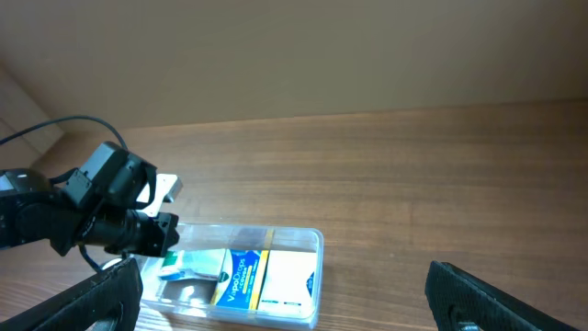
Query: how far forward along the gripper's axis is the container at (312, 241) relative to the finger tips
a: 12.0 inches
b: 23.6 inches
Result: a
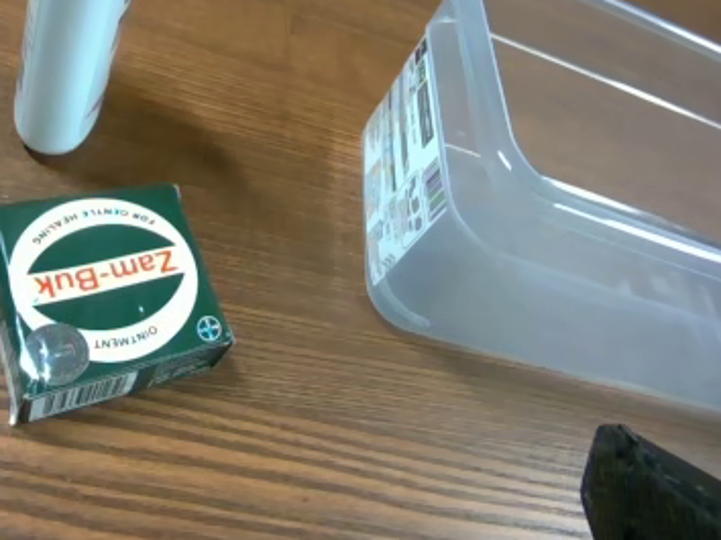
Query: how far forward along the gripper's axis is the green Zam-Buk box at (102, 296) relative to the finger tips
a: 1.6 inches
b: 2.4 inches
c: 3.6 inches
Result: c
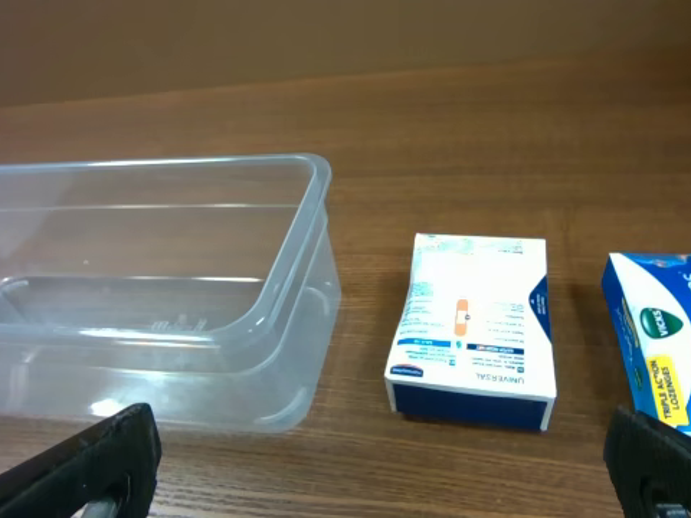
Query: how far forward along the gripper's axis is the white-blue box at (474, 330) relative to the finger tips
a: 3.0 inches
b: 5.0 inches
c: 8.2 inches
d: 13.6 inches
Result: b
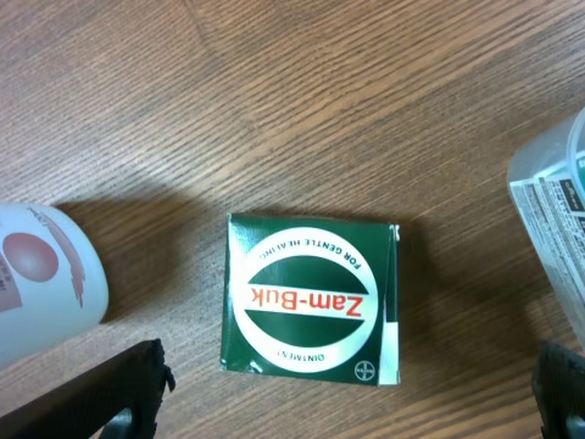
Query: how far forward along the gripper's axis is the white bottle at (16, 287) relative to the finger tips
a: 0.8 inches
b: 1.6 inches
c: 0.4 inches
d: 0.2 inches
Result: b
